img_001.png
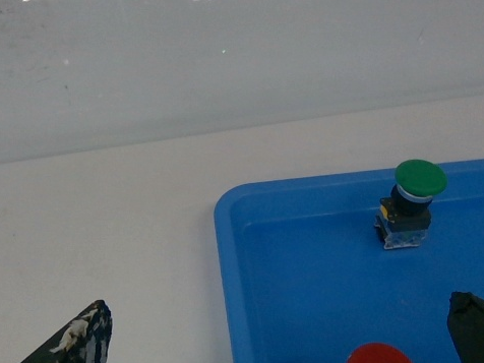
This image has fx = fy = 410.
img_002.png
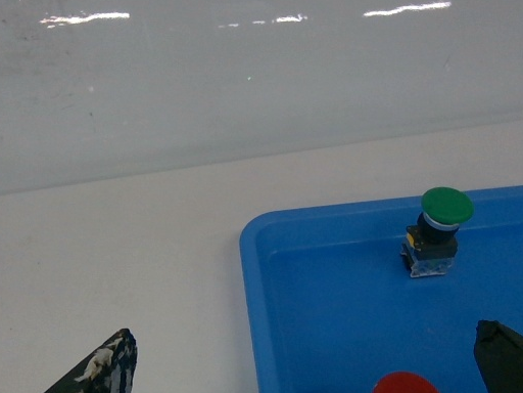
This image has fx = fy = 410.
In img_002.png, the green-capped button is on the right.
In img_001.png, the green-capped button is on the right.
